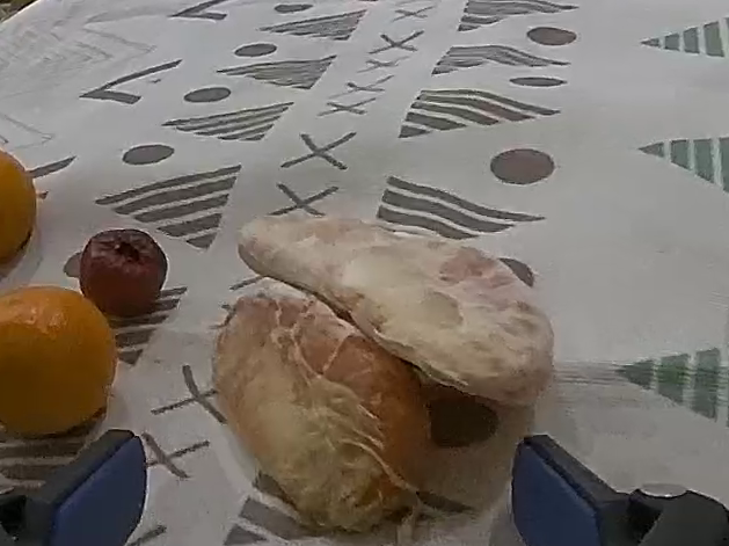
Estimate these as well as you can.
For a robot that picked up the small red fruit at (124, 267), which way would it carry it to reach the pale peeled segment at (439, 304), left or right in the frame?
right

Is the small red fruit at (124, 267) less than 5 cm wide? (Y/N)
Y

